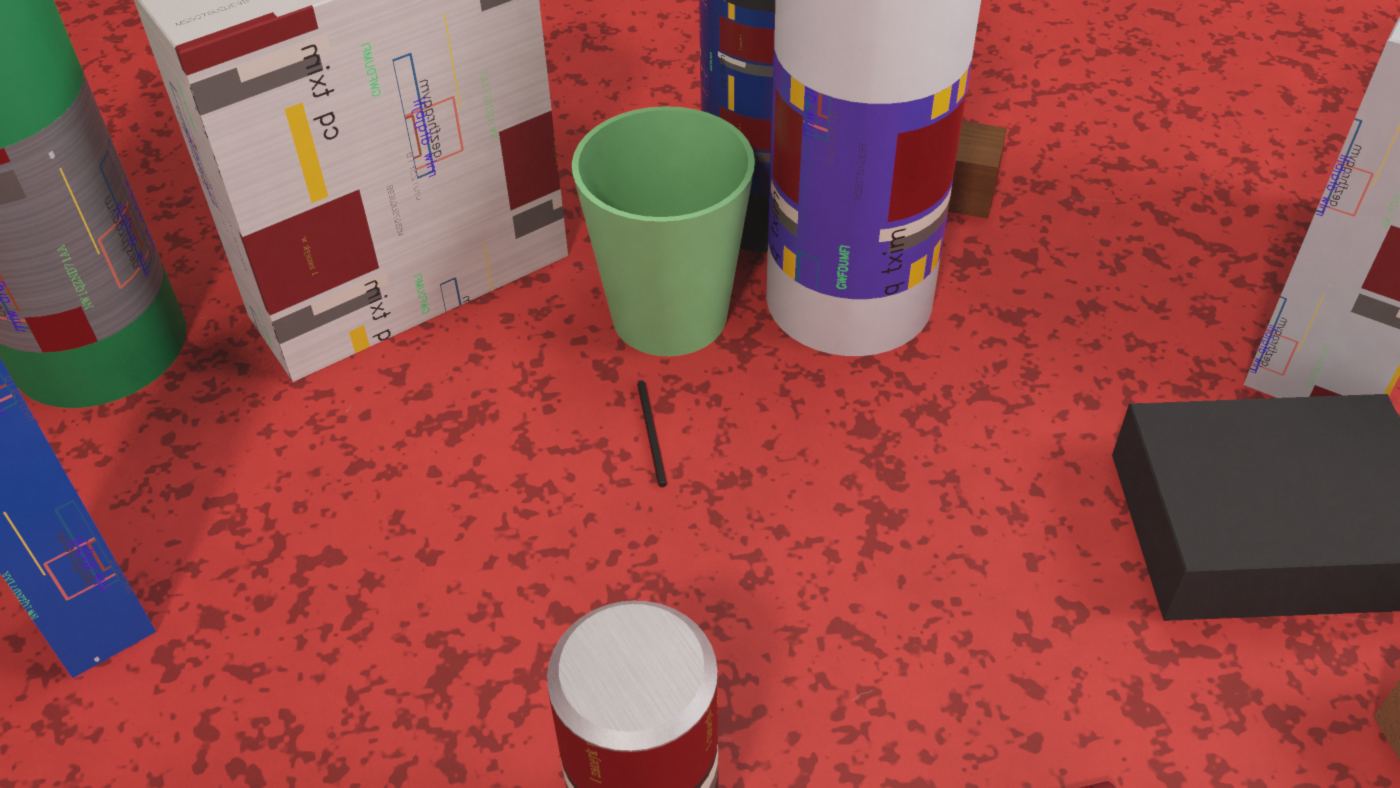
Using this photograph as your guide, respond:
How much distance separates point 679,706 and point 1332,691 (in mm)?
308

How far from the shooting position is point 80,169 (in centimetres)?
60.0

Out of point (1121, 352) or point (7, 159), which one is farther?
point (1121, 352)

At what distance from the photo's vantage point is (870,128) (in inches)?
23.19

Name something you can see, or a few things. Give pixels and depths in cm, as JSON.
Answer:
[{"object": "cube", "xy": [976, 169], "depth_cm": 74.2}, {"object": "cup", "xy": [665, 256], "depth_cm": 63.2}]

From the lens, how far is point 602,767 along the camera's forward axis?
41.9 cm

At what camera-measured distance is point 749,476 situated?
643 mm

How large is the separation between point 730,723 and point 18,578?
0.283m

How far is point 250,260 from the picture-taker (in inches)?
24.66

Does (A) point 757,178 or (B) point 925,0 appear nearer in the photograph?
(B) point 925,0

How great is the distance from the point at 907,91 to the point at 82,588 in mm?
394

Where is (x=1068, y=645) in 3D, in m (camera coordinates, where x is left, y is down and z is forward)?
(-0.156, 0.107, 0.579)

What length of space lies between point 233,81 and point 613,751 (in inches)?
12.93

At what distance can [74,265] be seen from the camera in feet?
2.034

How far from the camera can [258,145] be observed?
59.0 cm

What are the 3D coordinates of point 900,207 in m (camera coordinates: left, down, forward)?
(-0.092, -0.085, 0.625)

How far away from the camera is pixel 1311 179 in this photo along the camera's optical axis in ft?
2.570
